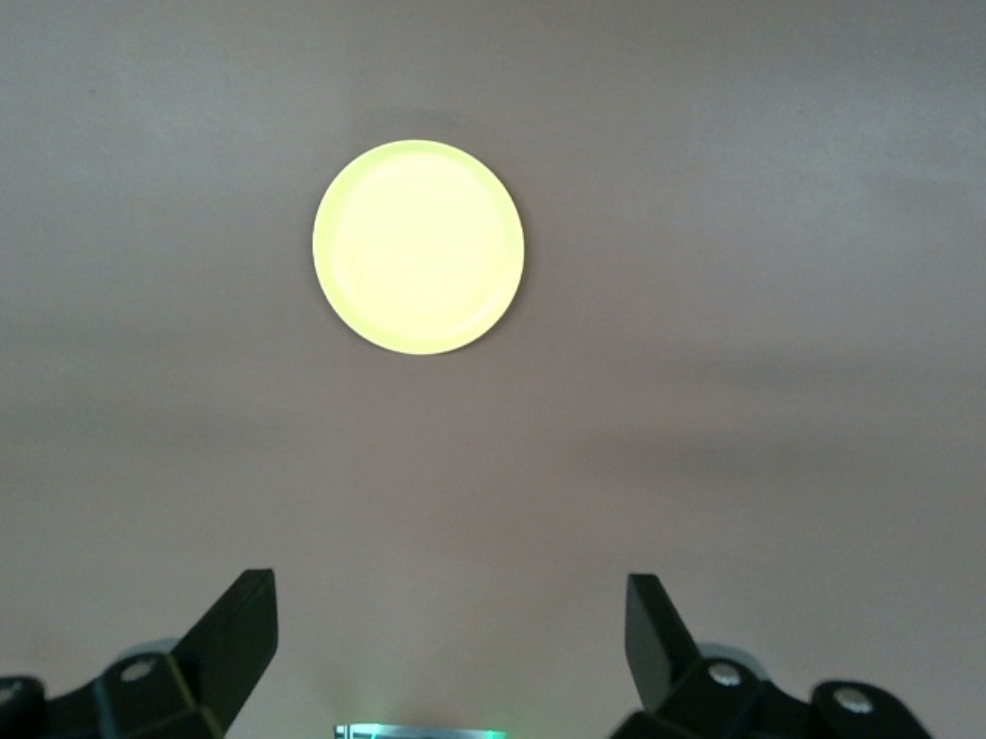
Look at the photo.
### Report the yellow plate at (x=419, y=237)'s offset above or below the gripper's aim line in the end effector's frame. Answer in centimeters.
up: 13.6

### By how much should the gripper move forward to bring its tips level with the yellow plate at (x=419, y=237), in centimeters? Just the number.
38.8

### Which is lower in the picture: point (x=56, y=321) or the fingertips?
the fingertips

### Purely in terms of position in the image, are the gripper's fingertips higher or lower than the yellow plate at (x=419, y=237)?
lower

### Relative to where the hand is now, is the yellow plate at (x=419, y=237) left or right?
left

